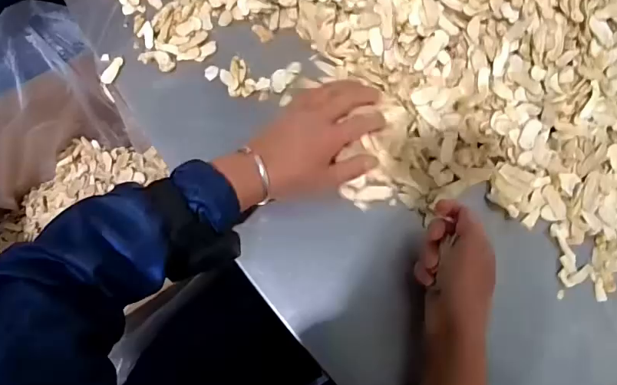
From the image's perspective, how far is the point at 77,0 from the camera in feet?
1.861

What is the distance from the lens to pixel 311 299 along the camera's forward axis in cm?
46.3

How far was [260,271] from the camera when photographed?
47.5cm

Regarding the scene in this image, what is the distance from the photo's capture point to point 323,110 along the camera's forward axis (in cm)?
45.4

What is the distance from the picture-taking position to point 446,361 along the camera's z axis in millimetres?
391

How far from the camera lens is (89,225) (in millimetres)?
343

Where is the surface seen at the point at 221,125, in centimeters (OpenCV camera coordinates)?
(-9.9, -7.6, 52.5)

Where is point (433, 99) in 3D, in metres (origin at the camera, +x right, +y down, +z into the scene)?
(0.143, -0.102, 0.516)

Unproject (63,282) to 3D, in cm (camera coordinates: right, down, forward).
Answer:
(-18.1, 7.5, 31.7)

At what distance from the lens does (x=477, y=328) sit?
39.3 cm

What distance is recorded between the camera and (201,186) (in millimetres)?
403

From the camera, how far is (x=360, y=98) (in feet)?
1.612
